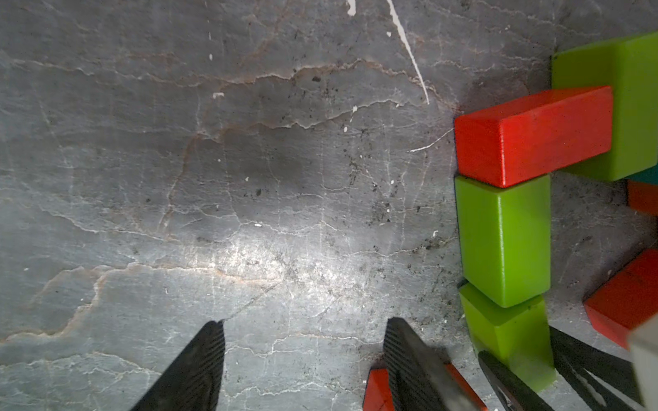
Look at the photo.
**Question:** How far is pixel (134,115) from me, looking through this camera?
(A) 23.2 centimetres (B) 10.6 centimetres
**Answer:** (B) 10.6 centimetres

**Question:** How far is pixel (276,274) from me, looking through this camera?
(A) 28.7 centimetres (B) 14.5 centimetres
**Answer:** (B) 14.5 centimetres

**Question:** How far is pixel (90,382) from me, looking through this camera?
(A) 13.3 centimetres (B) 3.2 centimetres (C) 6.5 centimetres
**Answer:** (A) 13.3 centimetres

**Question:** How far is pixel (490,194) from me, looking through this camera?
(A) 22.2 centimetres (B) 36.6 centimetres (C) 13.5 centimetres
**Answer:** (C) 13.5 centimetres

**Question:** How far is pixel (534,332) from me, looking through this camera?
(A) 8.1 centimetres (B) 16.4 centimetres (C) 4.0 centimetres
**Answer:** (B) 16.4 centimetres

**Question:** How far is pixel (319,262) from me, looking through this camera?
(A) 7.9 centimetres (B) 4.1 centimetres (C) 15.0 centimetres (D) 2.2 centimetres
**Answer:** (C) 15.0 centimetres

